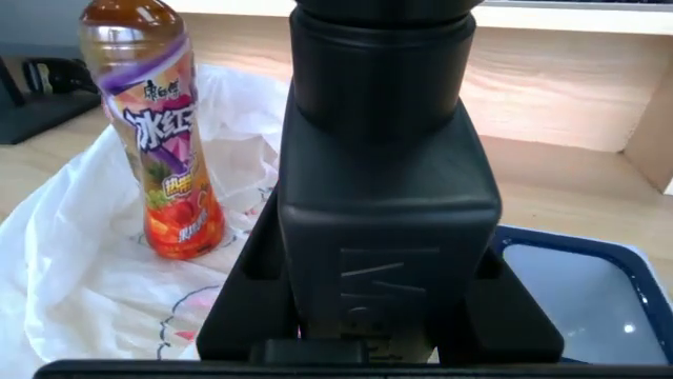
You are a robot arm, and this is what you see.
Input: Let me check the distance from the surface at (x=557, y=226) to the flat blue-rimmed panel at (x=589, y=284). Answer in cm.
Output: 16.7 centimeters.
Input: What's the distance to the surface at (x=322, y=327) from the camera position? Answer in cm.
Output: 7.8 centimeters.
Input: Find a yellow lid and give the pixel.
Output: Not in view.
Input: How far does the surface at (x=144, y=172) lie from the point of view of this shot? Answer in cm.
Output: 24.4 centimeters.
